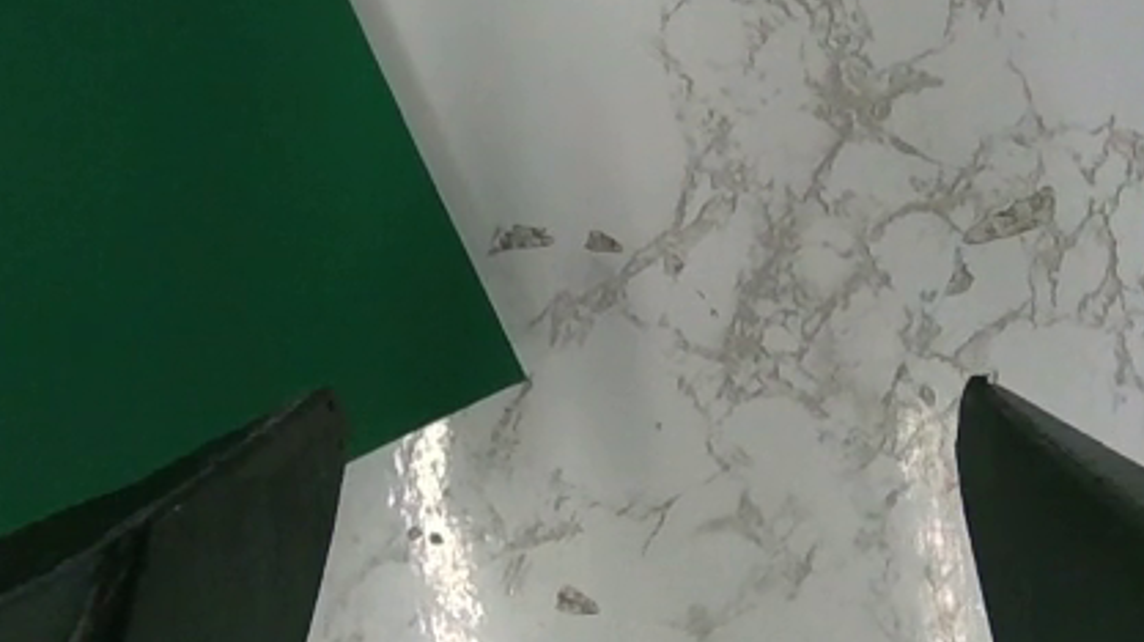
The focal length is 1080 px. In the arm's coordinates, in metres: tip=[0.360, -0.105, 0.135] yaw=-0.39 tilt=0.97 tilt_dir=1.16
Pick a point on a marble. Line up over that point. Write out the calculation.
Marble: at (876, 6)
Spot straight below the gripper: (634, 403)
Error right in the image ≈ 0.063 m
Error up in the image ≈ 0.102 m
Image right, in the arm's axes = (cos(yaw), sin(yaw)) = (cos(-0.39), sin(-0.39)) = (0.925, -0.380)
Image up, in the arm's axes = (-sin(yaw), cos(yaw)) = (0.380, 0.925)
Move = error right × image right + error up × image up = 0.063 × (0.925, -0.380) + 0.102 × (0.380, 0.925) = (0.097, 0.070) m
Target = tip + move = (0.360, -0.105) + (0.097, 0.070) = (0.457, -0.035) m
Distance to move = √(0.097² + 0.070²) = 0.120 m
Lined up before moving (within 0.02 m)? 0.120 ≥ 0.02, so no
